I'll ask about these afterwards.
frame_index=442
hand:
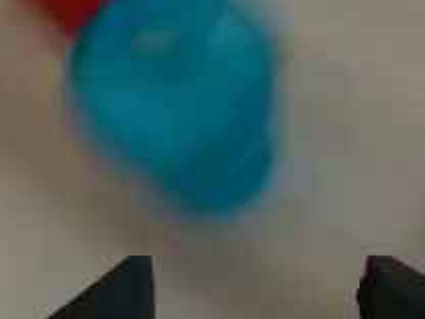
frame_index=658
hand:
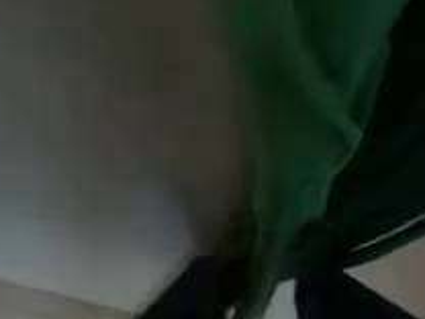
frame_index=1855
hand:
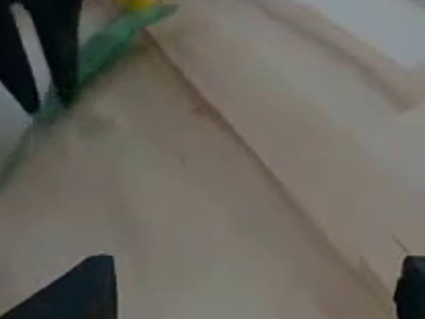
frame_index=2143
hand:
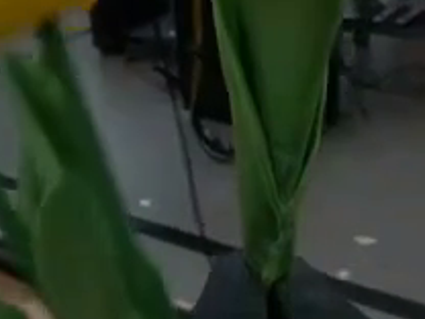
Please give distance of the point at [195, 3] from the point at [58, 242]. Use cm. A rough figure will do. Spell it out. Two hundred thirty-four centimetres.
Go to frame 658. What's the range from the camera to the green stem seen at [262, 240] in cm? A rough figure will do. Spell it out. Ten centimetres.
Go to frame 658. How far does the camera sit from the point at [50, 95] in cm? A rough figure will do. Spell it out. Seven centimetres.
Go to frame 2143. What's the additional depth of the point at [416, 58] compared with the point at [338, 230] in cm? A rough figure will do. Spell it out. One hundred ten centimetres.
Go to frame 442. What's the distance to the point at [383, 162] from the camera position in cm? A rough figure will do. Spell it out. Twenty-seven centimetres.
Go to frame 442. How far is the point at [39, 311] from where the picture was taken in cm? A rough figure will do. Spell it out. Twenty-seven centimetres.
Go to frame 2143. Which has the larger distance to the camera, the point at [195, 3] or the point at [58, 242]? The point at [195, 3].
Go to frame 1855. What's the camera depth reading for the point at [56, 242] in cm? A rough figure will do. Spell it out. Thirty-one centimetres.
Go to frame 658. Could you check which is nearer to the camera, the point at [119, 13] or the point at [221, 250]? The point at [119, 13].
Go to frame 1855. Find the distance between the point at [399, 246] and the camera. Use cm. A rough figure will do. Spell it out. Twenty-six centimetres.
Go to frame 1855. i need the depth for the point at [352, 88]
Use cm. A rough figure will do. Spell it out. Thirty-four centimetres.
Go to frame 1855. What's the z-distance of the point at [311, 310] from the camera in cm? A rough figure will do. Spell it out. Twenty-five centimetres.
